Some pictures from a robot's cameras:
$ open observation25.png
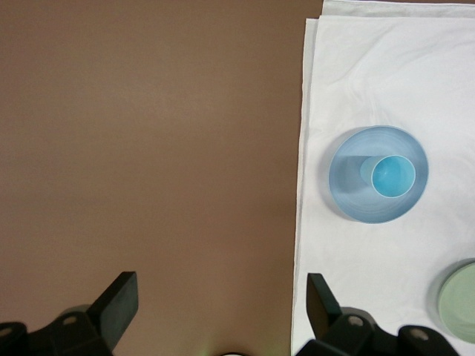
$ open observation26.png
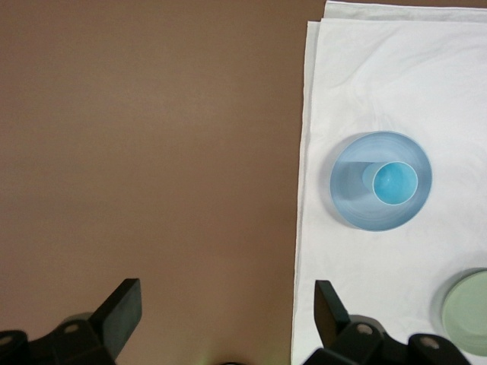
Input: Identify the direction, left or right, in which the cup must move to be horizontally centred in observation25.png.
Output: Left
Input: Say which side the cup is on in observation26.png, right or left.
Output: Right
